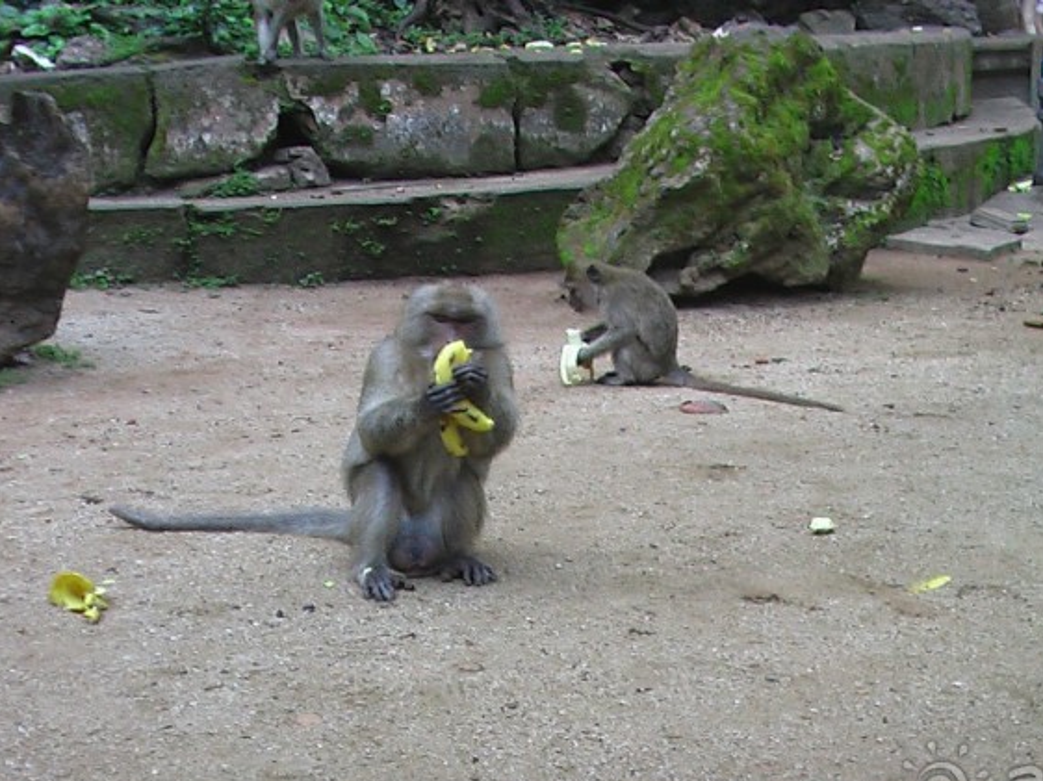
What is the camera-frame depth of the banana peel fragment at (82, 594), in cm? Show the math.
Edges: (50, 581), (107, 608)
Physical size across the line of sight ≈ 16.7 cm
Size in the image = √((107 - 50)² + (608 - 581)²) = 63 px
Focal length ≈ 1610 px
Depth = focal length × physical size / size in the image = 1610 × 16.7 / 63 = 426.8 cm
